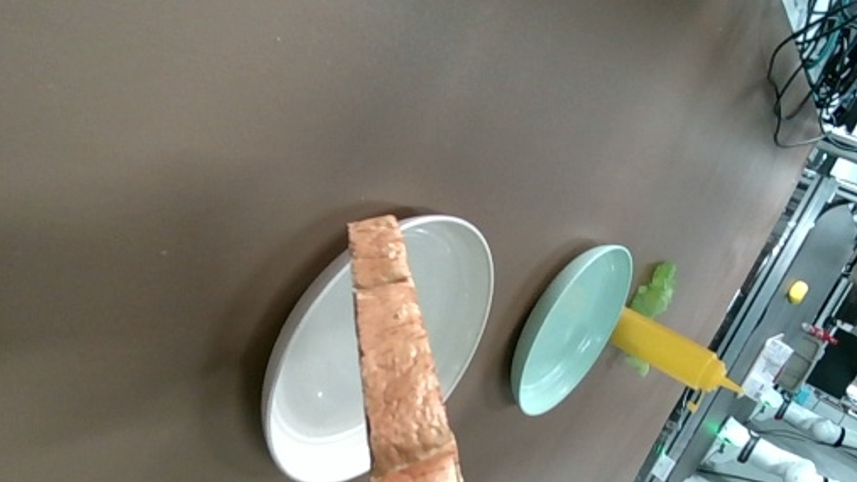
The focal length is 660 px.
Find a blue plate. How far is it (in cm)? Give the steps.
Position in the image: (570, 325)
Edges: (522, 409), (615, 246)
Size in the image = sqrt((615 - 522)**2 + (409 - 246)**2) = 188 px
True size ~ 19.0 cm
Depth = focal length * true size / size in the image = 660 * 19.0 / 188 = 66.7 cm
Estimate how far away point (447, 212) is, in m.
0.438
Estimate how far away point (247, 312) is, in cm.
34.3
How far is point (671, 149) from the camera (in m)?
0.703
